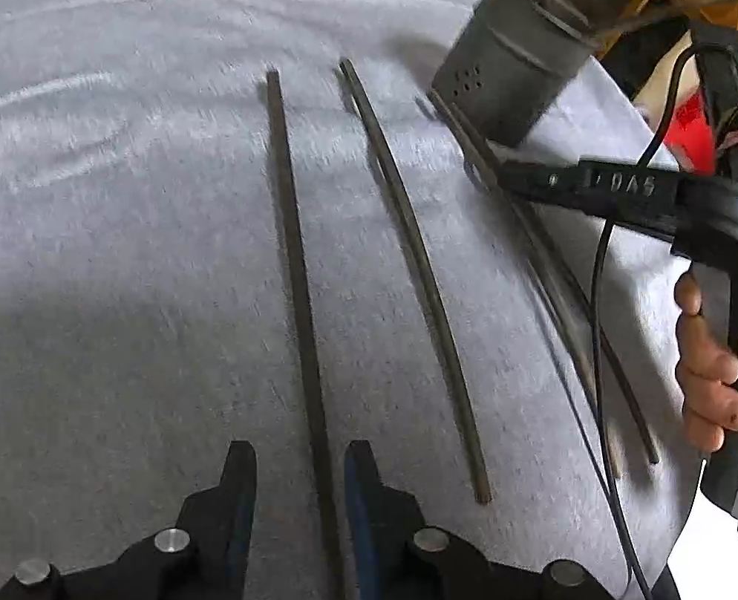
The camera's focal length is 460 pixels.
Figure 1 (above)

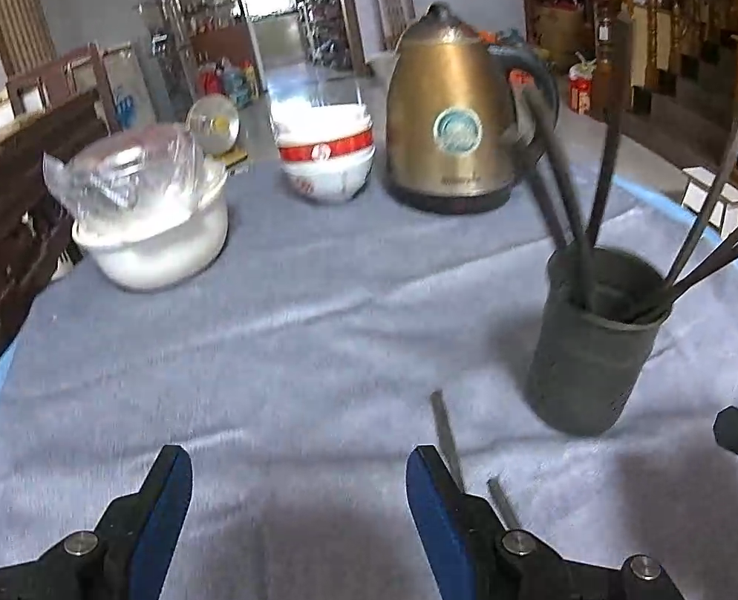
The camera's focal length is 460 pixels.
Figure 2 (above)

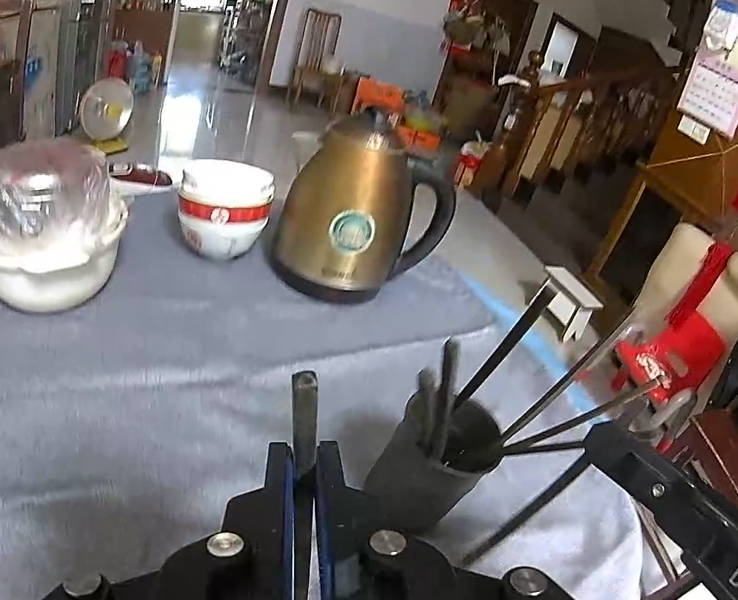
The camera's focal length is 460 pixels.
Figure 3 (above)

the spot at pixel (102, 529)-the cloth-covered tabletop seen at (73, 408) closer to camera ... the spot at pixel (102, 529)
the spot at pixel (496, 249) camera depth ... 2615 mm
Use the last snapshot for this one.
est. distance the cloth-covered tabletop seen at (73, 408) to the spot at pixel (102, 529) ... 118 mm
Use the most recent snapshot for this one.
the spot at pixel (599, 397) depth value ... 1730 mm
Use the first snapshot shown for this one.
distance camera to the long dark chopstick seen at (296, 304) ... 174 mm
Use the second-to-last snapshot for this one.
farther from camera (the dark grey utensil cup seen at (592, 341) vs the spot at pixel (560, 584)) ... the dark grey utensil cup seen at (592, 341)
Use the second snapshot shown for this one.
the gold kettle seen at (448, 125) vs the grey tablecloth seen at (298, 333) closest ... the grey tablecloth
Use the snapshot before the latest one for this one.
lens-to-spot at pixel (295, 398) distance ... 321 mm
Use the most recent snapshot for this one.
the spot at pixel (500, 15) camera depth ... 4384 mm
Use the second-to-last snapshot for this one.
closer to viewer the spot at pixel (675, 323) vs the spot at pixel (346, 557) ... the spot at pixel (346, 557)
